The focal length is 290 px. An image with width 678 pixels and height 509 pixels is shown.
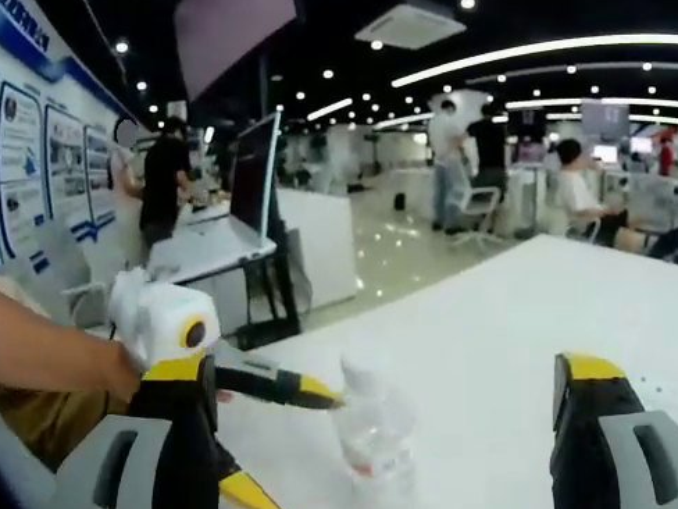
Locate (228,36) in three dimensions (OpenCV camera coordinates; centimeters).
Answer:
(-24.3, -42.6, 44.7)

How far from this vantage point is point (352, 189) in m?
4.962

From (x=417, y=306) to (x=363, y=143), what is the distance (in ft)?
15.382

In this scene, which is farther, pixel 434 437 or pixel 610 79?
pixel 610 79

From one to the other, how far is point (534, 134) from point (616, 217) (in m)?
1.586

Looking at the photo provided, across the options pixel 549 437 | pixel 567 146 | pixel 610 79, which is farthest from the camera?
pixel 610 79

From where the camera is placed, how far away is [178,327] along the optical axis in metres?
0.176

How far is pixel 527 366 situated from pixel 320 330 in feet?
1.139

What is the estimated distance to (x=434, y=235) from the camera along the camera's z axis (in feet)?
11.537

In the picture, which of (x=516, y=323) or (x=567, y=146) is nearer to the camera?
(x=516, y=323)

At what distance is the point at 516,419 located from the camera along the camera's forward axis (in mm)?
257

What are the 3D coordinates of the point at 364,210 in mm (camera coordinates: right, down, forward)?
(420, -722, 4817)

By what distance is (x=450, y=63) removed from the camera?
143.06 inches

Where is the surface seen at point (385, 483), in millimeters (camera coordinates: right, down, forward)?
(27, 174, 171)

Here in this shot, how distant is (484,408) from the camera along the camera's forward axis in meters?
0.290

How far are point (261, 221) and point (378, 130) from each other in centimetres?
474.4

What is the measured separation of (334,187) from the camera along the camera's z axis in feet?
16.181

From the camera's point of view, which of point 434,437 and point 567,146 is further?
point 567,146

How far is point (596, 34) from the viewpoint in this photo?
1.768 meters

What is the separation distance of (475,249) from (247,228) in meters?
2.835

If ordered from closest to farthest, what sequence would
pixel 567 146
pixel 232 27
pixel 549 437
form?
pixel 549 437 < pixel 232 27 < pixel 567 146

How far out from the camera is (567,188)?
1712mm

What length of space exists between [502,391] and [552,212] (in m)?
3.487
